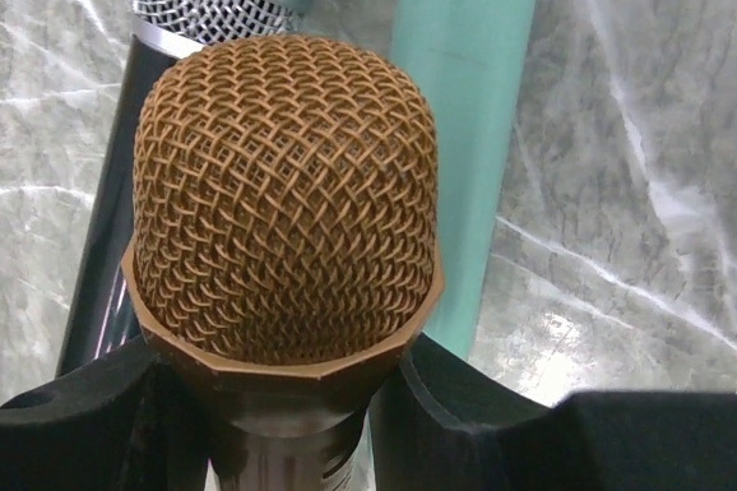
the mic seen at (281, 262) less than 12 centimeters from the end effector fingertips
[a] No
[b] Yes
[b]

